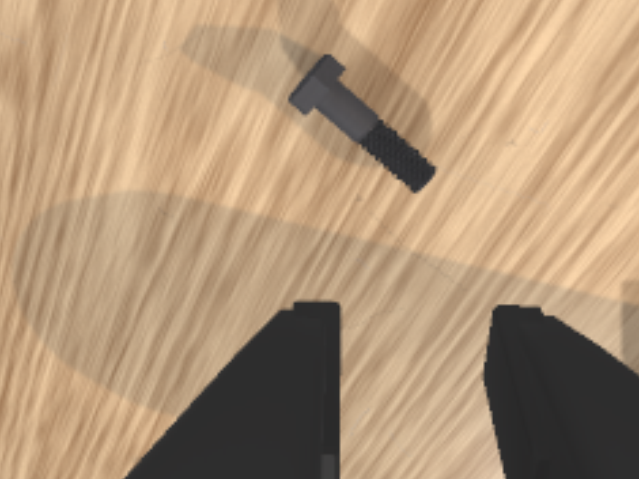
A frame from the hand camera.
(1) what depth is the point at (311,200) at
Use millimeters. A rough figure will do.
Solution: about 198 mm
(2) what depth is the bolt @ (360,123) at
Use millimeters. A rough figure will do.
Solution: about 175 mm
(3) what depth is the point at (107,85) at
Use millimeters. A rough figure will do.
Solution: about 194 mm
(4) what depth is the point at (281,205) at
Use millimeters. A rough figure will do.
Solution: about 200 mm
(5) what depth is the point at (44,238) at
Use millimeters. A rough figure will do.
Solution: about 220 mm
